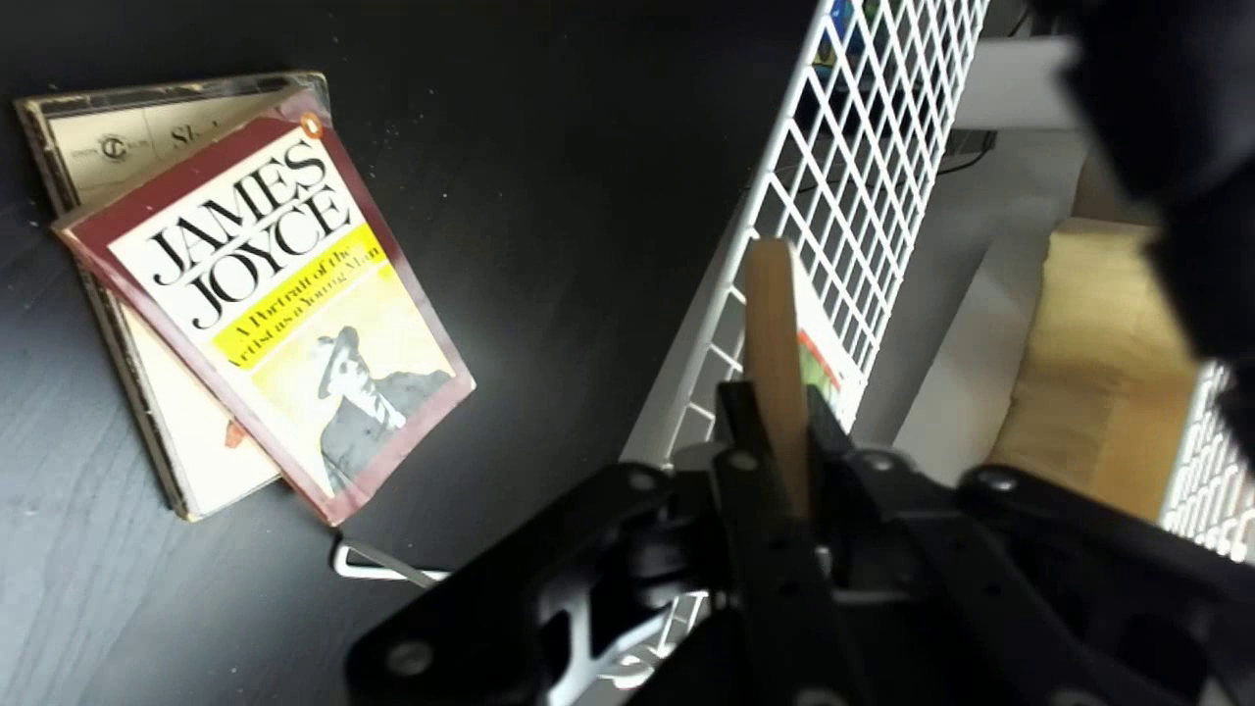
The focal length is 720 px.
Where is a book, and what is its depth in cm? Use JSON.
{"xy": [241, 243], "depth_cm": 29.2}
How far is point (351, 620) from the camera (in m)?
0.42
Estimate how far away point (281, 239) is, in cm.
30.5
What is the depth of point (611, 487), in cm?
11.7
